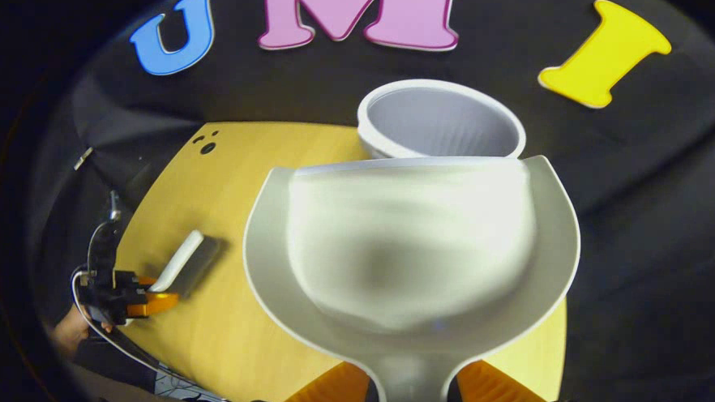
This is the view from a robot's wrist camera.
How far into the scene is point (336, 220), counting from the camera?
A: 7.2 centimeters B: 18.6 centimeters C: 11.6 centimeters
B
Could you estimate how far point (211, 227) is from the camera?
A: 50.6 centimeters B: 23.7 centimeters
A
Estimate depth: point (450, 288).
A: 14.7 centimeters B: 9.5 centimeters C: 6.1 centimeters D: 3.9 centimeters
A
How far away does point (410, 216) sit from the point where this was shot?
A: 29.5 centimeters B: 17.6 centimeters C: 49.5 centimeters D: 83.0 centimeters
B
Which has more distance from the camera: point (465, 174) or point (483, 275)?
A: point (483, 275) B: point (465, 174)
B
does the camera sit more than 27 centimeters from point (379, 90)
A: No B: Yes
B
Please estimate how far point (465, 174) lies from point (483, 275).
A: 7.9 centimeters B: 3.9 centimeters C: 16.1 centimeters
A
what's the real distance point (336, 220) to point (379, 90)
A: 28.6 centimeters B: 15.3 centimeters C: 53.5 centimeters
A
